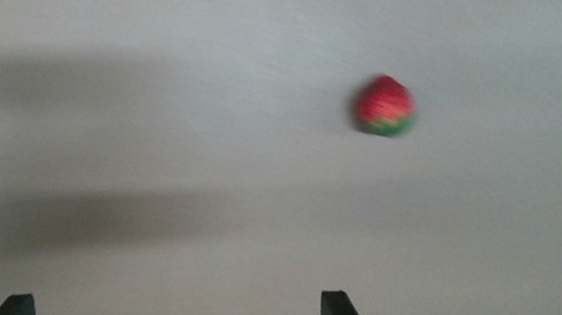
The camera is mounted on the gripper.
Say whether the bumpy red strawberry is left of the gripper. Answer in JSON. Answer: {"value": false}
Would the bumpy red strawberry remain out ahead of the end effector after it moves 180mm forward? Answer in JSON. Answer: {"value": false}
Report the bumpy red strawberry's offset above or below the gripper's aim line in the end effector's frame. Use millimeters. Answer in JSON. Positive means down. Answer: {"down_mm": -54}
